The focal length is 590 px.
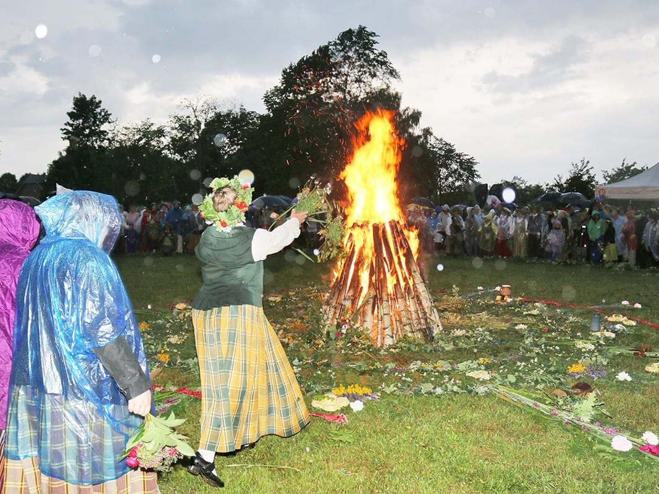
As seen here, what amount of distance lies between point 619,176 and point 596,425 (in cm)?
5980

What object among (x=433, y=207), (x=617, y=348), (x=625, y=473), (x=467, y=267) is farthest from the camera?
(x=433, y=207)

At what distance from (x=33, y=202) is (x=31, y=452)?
16.1m

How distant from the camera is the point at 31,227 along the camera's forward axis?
4271 mm

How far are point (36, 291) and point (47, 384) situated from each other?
0.51m

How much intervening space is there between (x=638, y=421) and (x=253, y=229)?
4185 mm

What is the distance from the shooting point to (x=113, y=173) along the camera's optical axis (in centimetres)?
5384

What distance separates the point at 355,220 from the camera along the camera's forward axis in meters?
9.74

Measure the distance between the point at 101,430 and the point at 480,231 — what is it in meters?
21.2

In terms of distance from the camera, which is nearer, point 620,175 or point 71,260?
point 71,260

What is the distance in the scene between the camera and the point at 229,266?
4.92 metres

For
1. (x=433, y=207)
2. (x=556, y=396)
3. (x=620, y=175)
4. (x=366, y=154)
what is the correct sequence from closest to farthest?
1. (x=556, y=396)
2. (x=366, y=154)
3. (x=433, y=207)
4. (x=620, y=175)

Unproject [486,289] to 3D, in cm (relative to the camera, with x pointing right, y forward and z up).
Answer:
(378, 1417, -101)

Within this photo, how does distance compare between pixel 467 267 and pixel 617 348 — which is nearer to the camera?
pixel 617 348

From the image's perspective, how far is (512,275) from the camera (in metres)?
17.1

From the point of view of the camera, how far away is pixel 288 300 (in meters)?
12.7

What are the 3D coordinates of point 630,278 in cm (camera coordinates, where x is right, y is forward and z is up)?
(841, 1651, -87)

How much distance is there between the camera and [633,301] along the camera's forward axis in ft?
41.2

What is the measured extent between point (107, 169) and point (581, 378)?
174 feet

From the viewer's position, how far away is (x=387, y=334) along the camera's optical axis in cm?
872

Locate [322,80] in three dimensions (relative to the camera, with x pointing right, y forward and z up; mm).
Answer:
(-506, 43779, 12353)

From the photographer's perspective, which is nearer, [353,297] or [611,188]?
[353,297]

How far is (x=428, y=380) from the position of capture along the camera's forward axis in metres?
7.06
